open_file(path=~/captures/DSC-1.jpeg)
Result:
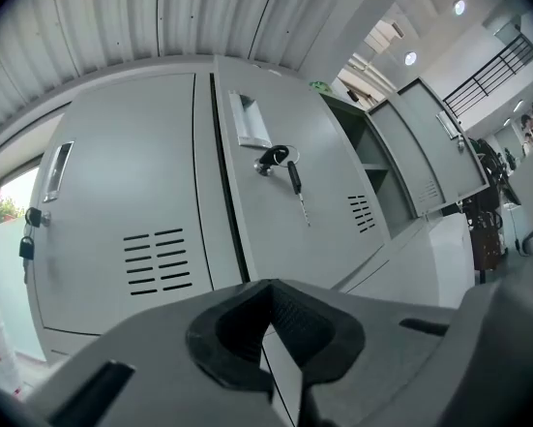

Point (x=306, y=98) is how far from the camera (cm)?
approx. 28.7cm
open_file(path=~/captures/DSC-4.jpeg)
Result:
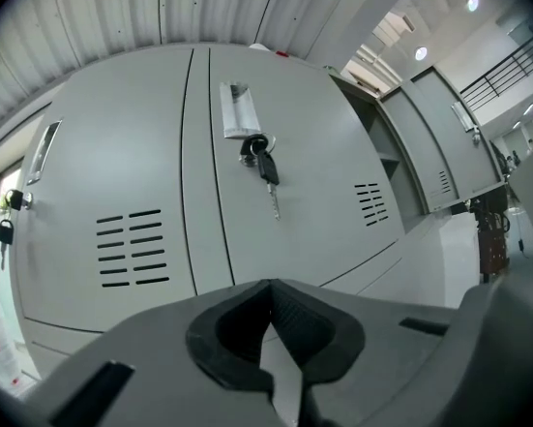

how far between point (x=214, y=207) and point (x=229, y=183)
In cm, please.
approx. 2.6cm
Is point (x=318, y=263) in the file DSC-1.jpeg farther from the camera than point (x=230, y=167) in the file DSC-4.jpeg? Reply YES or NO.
YES
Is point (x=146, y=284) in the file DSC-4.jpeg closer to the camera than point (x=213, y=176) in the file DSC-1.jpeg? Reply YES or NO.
YES
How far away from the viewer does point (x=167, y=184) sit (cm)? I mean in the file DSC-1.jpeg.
approx. 14.1cm
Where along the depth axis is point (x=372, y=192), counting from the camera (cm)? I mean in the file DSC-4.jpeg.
approx. 19.2cm
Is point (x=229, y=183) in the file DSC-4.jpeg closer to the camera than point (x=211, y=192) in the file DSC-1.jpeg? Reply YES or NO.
YES
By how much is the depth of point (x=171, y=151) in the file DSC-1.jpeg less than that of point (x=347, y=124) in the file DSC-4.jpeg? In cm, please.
6.3cm
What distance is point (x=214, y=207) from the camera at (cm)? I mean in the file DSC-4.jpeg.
approx. 11.8cm
